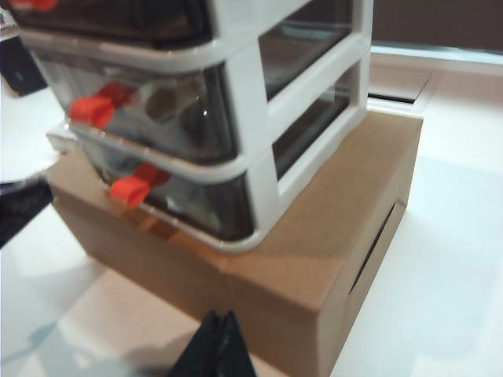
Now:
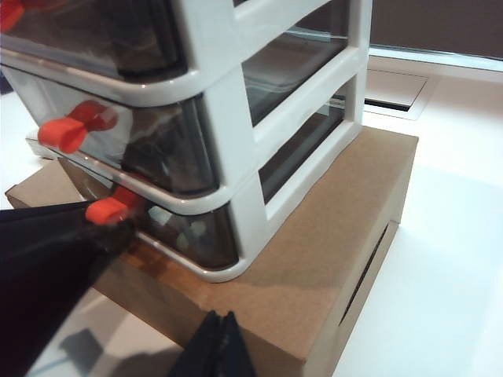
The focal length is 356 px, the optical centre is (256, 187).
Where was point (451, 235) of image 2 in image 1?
[456, 218]
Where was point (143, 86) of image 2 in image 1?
[170, 54]
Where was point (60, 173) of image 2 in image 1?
[82, 160]
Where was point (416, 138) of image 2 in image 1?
[421, 120]
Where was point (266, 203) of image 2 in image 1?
[278, 178]
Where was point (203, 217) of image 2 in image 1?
[222, 188]
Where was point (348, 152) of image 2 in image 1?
[355, 136]
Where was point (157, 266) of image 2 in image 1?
[176, 242]
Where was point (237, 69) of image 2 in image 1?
[254, 43]
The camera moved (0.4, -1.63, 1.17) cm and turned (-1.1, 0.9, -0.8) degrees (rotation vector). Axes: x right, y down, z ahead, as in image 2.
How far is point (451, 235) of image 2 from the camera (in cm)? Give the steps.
Match in image 1: (456, 218)
Lens distortion: small
Corrected for the turn = (456, 218) rotated by (1.1, -0.9, 0.8) degrees = (448, 214)
Parallax in y = 214 - 235 = -21 px
Pixels from centre = 214 - 187 = 27 px
Depth = (focal length × move down - pixels from centre × move ahead) / parallax = (356 × (-1.63) - 27 × 1.17) / (-21) = (-580.28 - 31.59) / (-21) = -611.87 / (-21) = 29.1 cm
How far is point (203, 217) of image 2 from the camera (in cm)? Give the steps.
Match in image 1: (222, 188)
Lens distortion: small
Corrected for the turn = (222, 188) rotated by (1.1, -0.9, 0.8) degrees = (216, 181)
Parallax in y = 181 - 217 = -36 px
Pixels from centre = 181 - 187 = -6 px
Depth = (focal length × move down - pixels from centre × move ahead) / parallax = (356 × (-1.63) - (-6) × 1.17) / (-36) = (-580.28 - (-7.02)) / (-36) = -573.26 / (-36) = 15.9 cm
